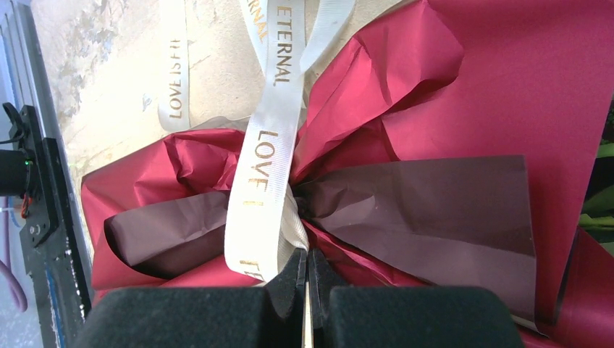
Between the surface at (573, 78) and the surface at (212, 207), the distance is 16 cm.
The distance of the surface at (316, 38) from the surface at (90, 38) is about 33 cm.
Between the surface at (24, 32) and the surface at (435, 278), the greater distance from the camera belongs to the surface at (24, 32).
